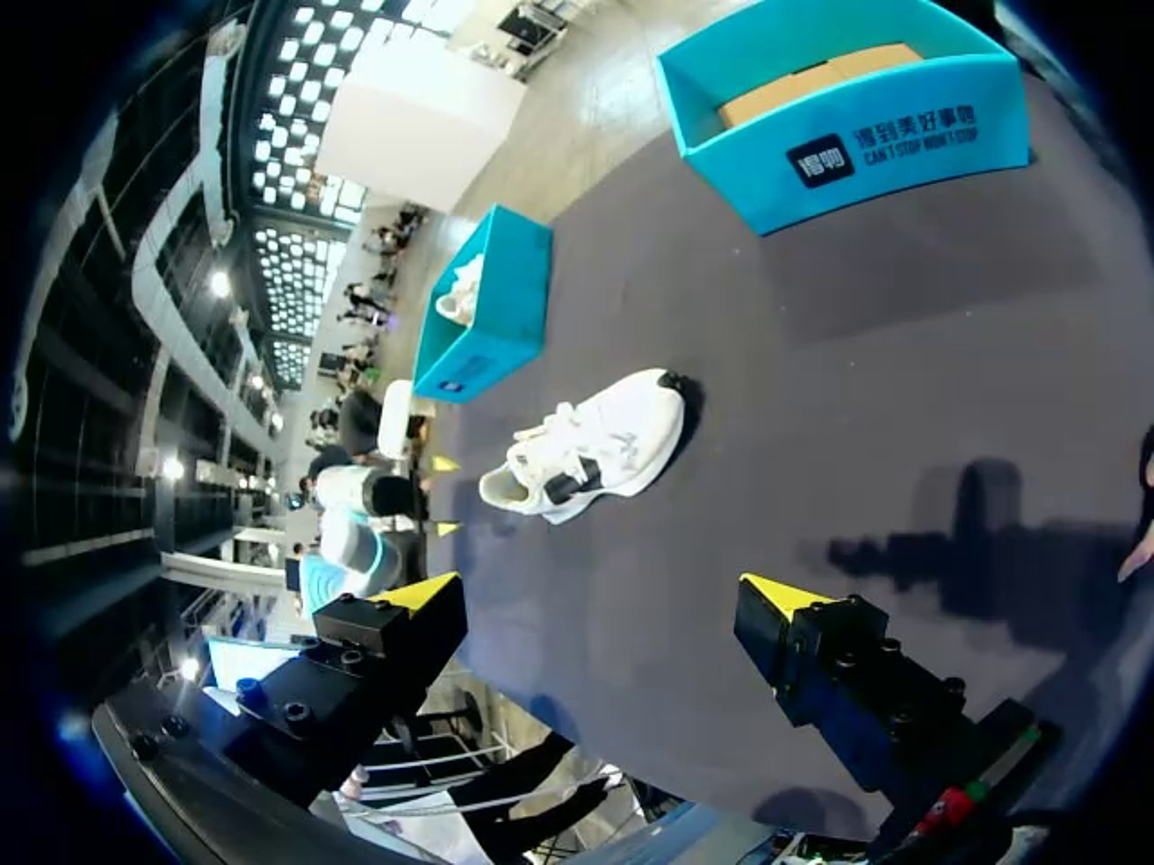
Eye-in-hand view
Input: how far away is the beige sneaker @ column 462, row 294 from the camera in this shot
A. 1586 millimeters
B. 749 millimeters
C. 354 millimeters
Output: B. 749 millimeters
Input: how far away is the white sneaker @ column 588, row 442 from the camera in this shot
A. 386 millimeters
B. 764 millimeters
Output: A. 386 millimeters
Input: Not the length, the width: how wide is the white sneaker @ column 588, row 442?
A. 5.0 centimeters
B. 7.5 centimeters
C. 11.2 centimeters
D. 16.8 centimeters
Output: C. 11.2 centimeters
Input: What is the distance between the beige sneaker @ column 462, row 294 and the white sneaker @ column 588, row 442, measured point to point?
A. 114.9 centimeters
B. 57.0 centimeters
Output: B. 57.0 centimeters
